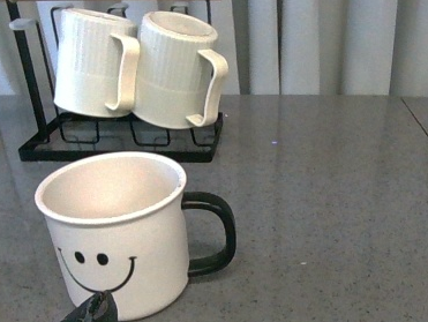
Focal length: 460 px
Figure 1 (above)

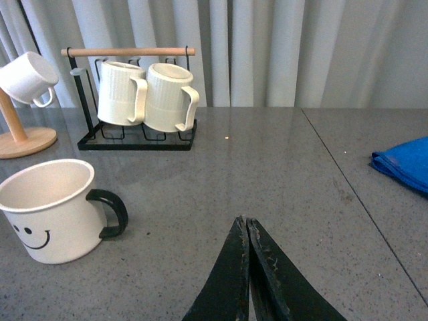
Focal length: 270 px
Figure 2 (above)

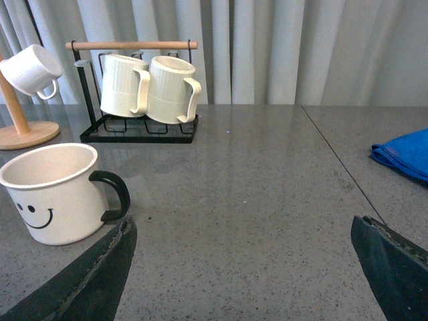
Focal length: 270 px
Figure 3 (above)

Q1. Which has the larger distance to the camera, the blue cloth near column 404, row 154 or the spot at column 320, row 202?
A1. the blue cloth near column 404, row 154

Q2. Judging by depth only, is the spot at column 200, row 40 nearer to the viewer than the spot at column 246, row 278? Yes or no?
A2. no

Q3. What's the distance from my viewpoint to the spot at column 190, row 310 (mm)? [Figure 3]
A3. 231 mm

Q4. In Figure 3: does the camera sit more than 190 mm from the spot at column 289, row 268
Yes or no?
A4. yes

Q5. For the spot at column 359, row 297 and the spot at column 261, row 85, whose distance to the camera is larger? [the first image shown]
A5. the spot at column 261, row 85

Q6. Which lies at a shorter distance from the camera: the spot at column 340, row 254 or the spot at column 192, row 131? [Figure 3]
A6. the spot at column 340, row 254

